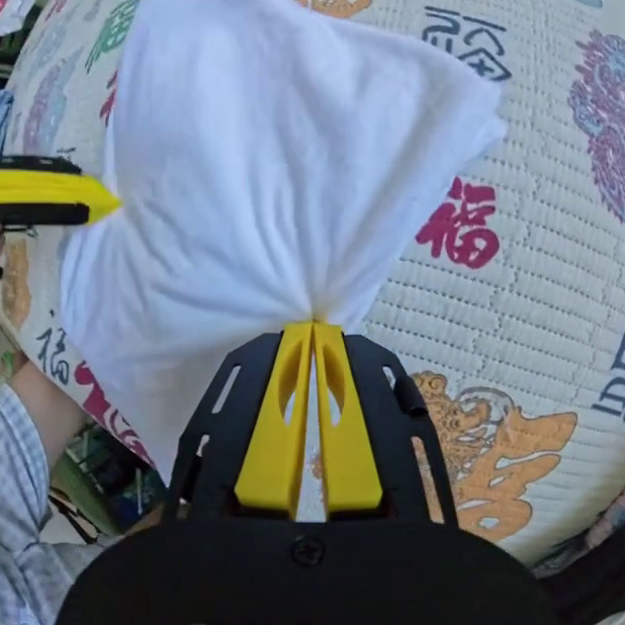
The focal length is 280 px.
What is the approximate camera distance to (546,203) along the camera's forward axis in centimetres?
10.9

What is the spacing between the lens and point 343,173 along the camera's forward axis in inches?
5.34

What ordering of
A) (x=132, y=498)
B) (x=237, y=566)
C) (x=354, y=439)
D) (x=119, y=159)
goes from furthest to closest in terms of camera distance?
(x=132, y=498), (x=119, y=159), (x=354, y=439), (x=237, y=566)

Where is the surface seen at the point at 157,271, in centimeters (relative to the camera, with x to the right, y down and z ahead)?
(-11.0, -3.0, 18.4)

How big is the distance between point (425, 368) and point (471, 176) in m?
0.103

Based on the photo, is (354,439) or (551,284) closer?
(354,439)

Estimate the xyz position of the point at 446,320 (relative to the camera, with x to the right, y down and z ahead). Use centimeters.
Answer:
(7.0, 0.3, 13.9)

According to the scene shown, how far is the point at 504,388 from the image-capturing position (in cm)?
13.4

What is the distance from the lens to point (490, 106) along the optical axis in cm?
10.6

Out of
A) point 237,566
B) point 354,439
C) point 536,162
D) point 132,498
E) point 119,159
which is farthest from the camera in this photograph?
point 132,498

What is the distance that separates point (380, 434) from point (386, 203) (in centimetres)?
10.9

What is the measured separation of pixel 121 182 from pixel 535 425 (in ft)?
1.084

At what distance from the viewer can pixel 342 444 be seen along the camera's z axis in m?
0.068

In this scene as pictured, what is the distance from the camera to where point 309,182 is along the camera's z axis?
142mm

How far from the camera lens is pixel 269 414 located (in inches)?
3.01

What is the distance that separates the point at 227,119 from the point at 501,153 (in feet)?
0.499

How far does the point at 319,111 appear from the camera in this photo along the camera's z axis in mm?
131

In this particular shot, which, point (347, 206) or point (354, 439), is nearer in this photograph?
point (354, 439)

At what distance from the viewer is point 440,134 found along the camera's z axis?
0.381 ft

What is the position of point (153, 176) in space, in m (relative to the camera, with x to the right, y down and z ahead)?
(-0.110, -0.097, 0.170)

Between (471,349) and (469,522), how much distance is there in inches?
5.48

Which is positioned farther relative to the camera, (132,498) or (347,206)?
(132,498)

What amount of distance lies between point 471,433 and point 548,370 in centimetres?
5.8
